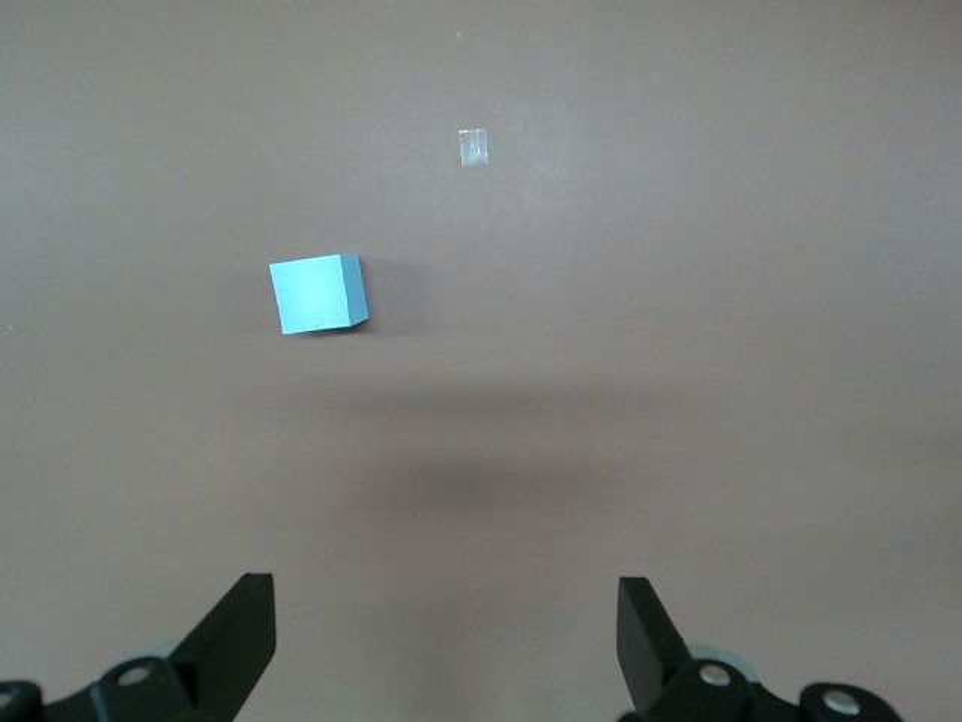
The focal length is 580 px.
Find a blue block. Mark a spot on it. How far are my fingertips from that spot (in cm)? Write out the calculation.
Where the fingertips would meet: at (449, 587), depth ≈ 16.4 cm
Blue block: at (319, 292), depth ≈ 48.8 cm
Ahead = object depth − fingertip depth = 48.8 − 16.4 = 32.4 cm
Right of the fingertips ≈ -12.9 cm
Down from the fingertips ≈ -12.5 cm
Straight-line distance = √(ahead² + right² + down²) = √(32.4² + (-12.9)² + (-12.5)²) = 37.0 cm
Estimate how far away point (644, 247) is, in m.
0.519
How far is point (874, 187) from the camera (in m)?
0.502
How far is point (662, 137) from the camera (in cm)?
49.8
